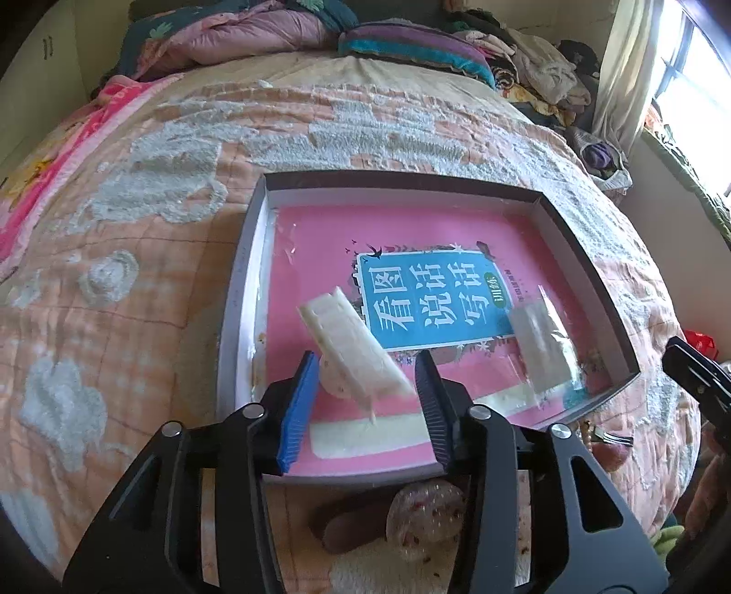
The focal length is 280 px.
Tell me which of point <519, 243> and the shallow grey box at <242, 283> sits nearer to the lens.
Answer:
shallow grey box at <242, 283>
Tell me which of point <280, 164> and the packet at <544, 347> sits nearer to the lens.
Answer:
packet at <544, 347>
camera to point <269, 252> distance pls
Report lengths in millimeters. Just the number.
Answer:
214
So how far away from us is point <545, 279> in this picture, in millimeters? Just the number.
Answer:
235
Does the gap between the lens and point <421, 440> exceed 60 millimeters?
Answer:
yes
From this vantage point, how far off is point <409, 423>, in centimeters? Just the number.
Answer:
15.4
